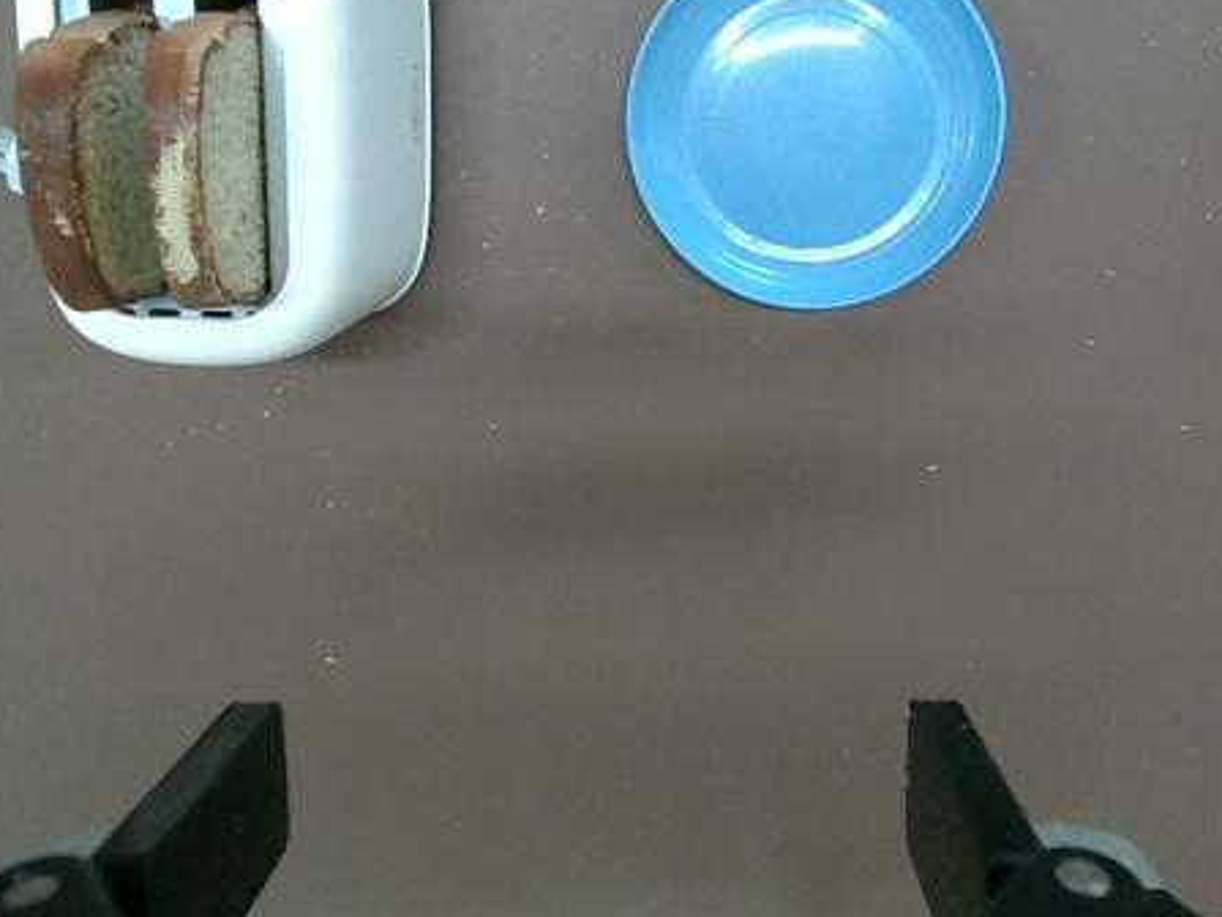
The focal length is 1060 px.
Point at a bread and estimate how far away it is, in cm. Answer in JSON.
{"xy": [77, 77], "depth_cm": 35.3}
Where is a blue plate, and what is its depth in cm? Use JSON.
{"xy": [816, 77], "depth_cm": 56.2}
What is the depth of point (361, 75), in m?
0.439
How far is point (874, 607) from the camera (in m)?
0.633
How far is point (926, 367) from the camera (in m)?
0.603
